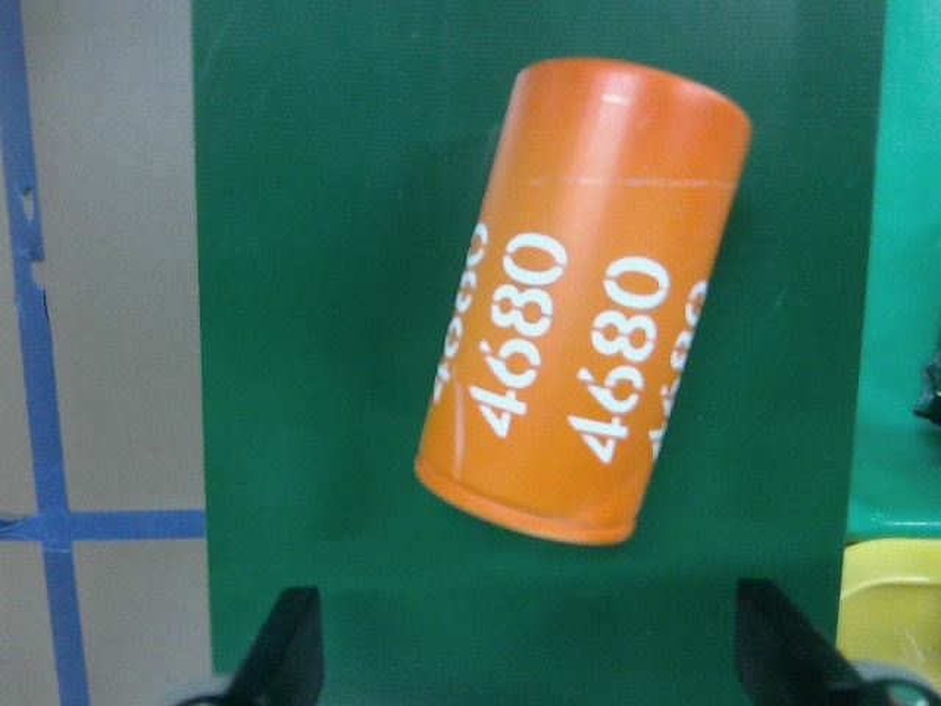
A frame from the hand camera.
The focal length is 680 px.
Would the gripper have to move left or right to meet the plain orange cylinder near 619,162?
right

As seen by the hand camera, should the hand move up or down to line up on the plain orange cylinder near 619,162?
up

